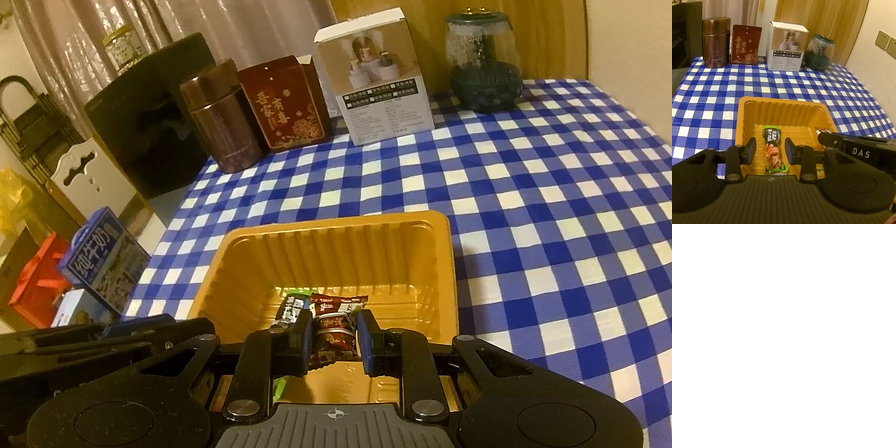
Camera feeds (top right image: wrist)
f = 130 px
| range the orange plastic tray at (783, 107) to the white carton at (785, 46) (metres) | 0.268 |
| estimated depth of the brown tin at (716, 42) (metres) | 0.366 |
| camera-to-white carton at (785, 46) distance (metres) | 0.434 |
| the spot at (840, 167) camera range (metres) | 0.067 |
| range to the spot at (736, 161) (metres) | 0.074 |
